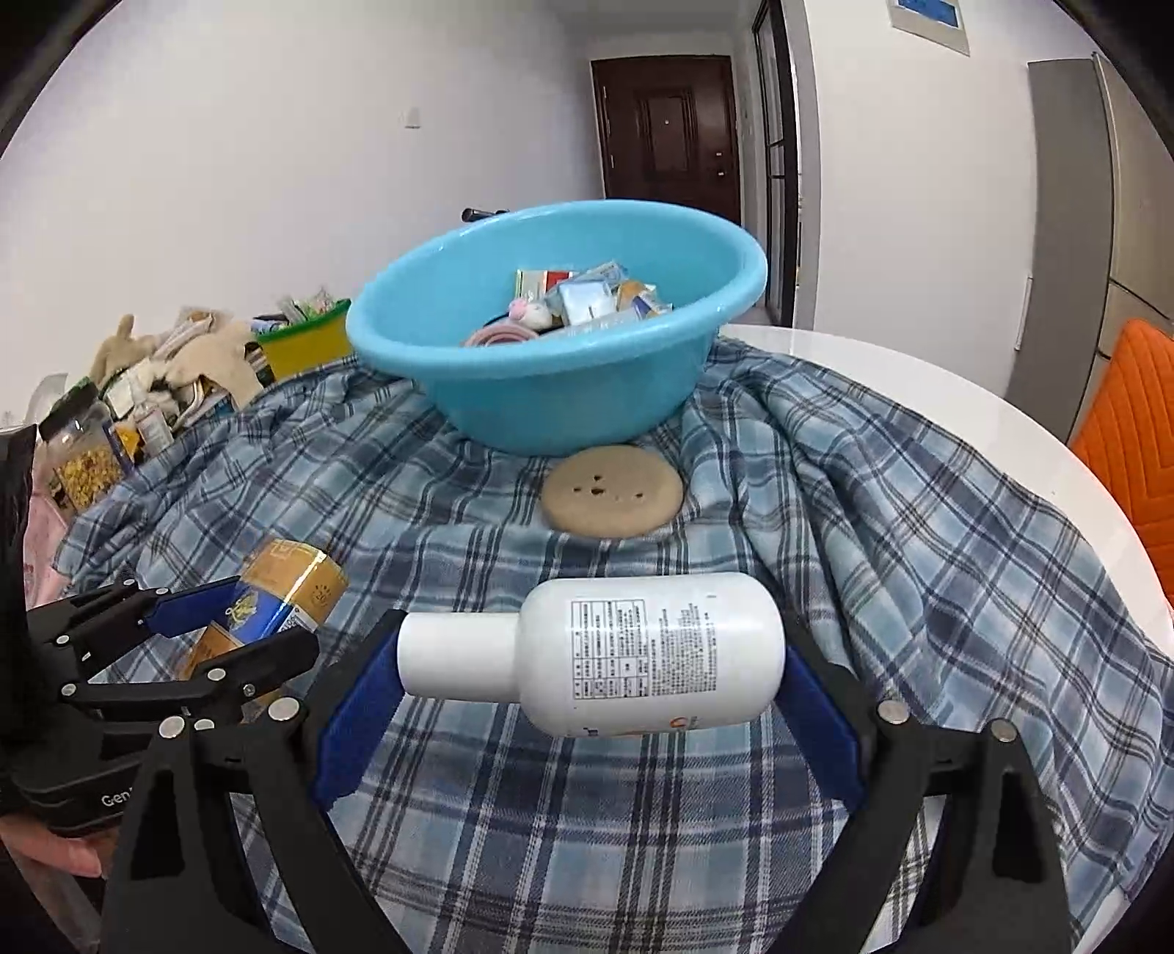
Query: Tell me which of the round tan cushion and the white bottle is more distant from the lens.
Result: round tan cushion
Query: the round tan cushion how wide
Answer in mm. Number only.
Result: 81
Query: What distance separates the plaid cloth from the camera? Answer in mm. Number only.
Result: 194
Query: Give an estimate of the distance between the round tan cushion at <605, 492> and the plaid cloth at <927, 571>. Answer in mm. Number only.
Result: 193
